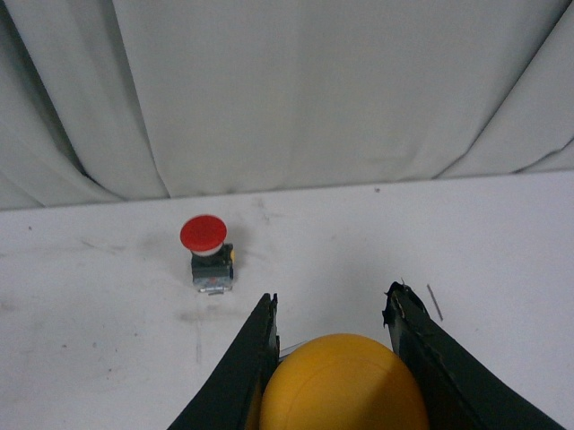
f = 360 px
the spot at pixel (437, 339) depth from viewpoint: 7.6cm
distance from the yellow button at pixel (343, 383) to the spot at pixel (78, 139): 33.7cm
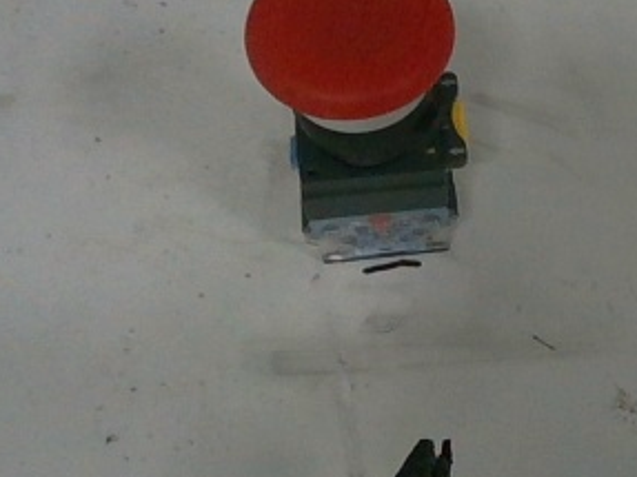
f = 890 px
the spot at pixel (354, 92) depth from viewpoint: 16.1cm
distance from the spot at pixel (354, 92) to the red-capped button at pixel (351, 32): 1.2cm
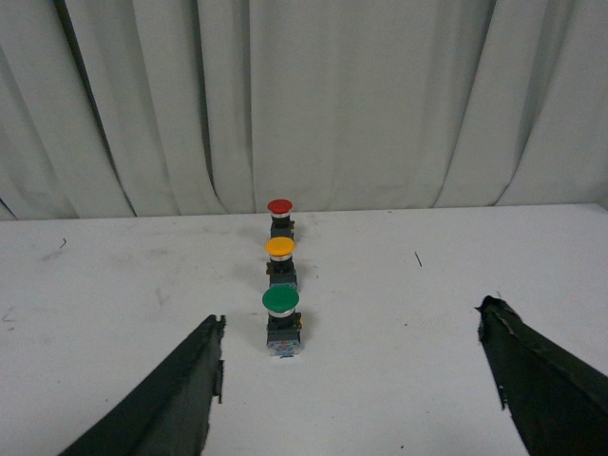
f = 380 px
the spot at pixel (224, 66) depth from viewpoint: 54.6cm
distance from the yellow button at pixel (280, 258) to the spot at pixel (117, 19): 40.2cm
